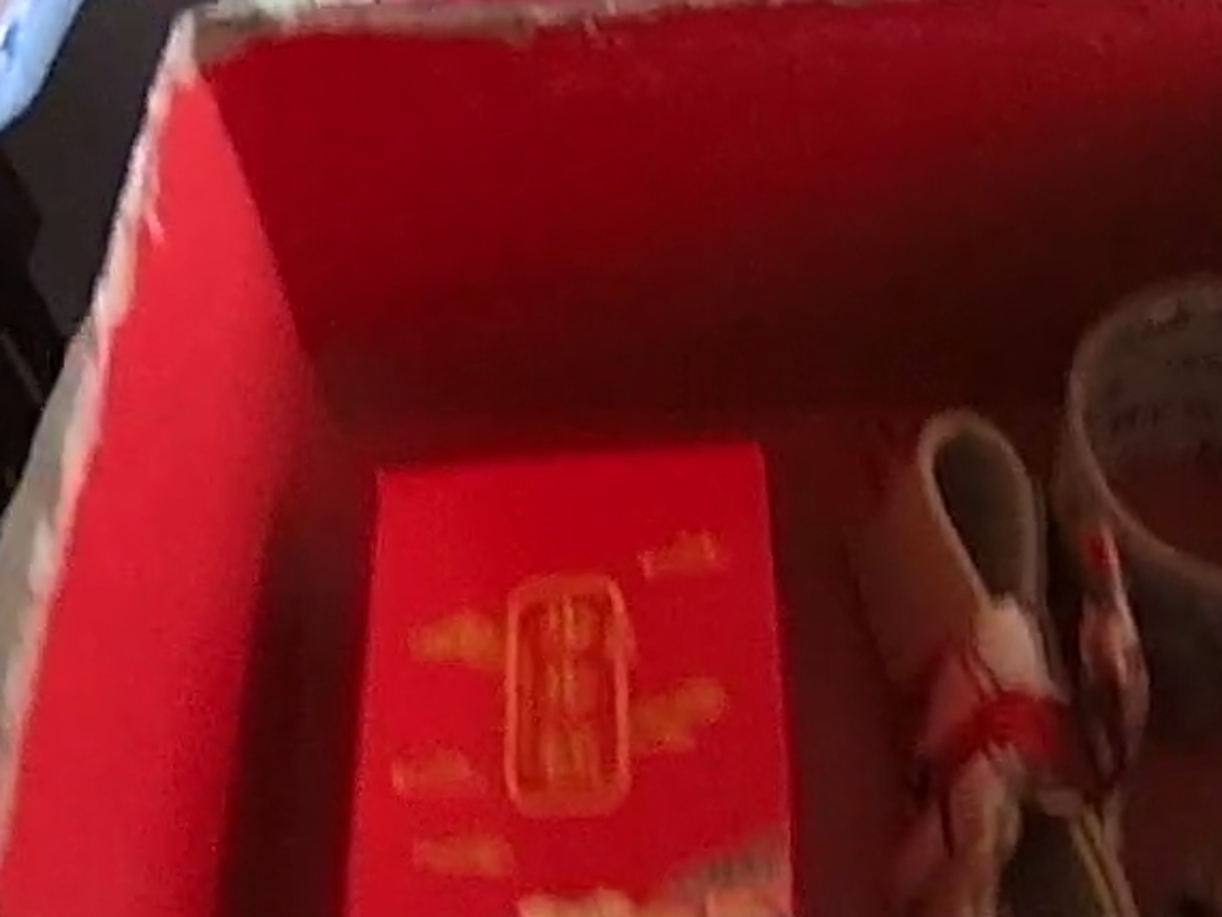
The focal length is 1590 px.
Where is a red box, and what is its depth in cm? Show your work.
Position in the image: (569, 774)
Opposite edges: (362, 703), (782, 703)
Apparent size = 782 - 362 = 420 px
Actual size ≈ 6.2 cm
Depth = focal length · actual size / apparent size = 1590 · 6.2 / 420 = 23.5 cm
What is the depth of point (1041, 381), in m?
0.293
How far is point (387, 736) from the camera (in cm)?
23.2
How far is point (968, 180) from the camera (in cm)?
25.5
